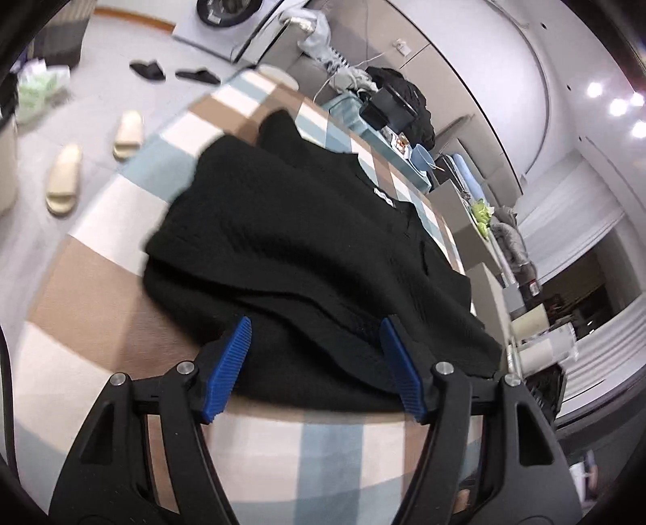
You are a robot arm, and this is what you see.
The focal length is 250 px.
- I want the depth gap: how far behind the spot at [393, 143] is the blue bowl at [424, 158]? Answer in feet.
- The blue bowl at [424, 158] is farther by 0.7 ft.
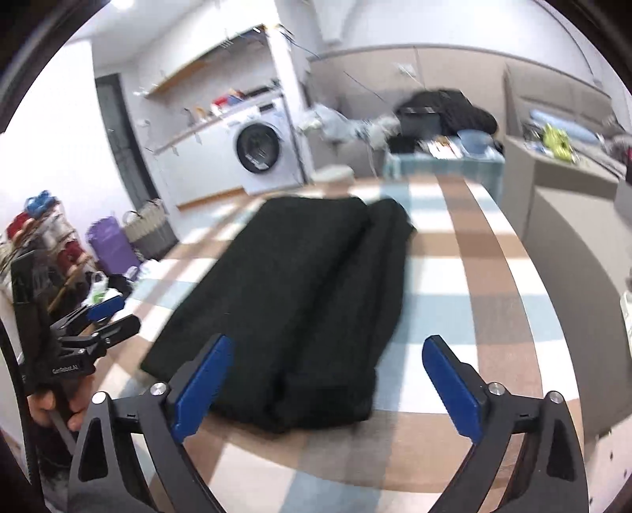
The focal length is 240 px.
- I want the depth gap: how far behind the spot at [468, 368] is the garment at [292, 292]? Answer in feet.
- The garment at [292, 292] is farther by 0.5 ft.
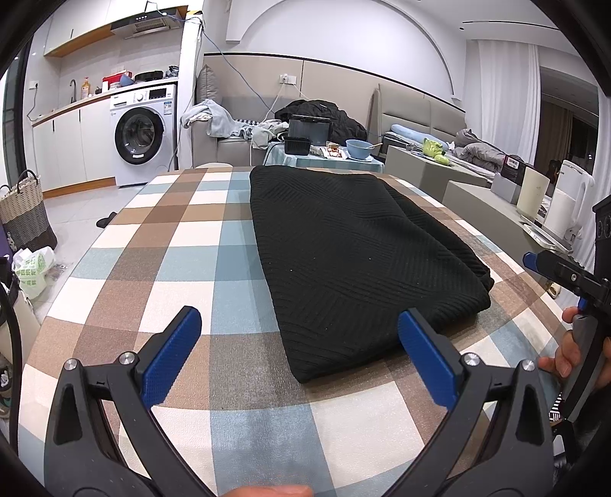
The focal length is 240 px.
- I want the depth gap: how far behind the checked tablecloth at [160, 244] is the blue bowl at [359, 149]? Answer in feet.
- The blue bowl at [359, 149] is farther by 3.6 ft.
